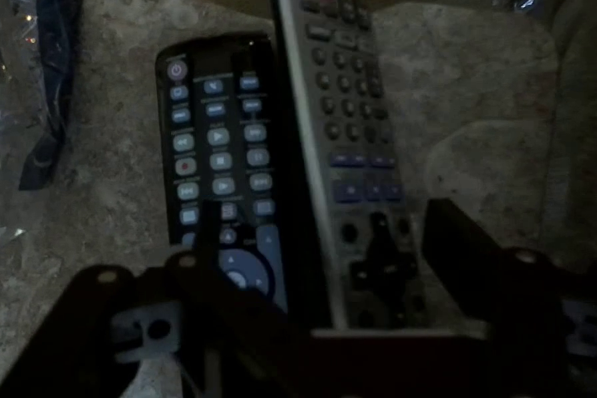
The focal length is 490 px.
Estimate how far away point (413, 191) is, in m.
0.20
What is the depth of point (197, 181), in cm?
18.7
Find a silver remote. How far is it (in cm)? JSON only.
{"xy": [357, 245], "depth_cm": 15.0}
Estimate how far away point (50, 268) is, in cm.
23.1
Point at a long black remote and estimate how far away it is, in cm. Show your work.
Position in the image: (215, 69)
Endpoints: (164, 177), (273, 171)
Size in the image = √((273 − 164)² + (177 − 171)²) = 109 px
True size ≈ 4.3 cm
Distance from the camera = focal length × true size ÷ size in the image = 490 × 4.3 ÷ 109 = 19.3 cm
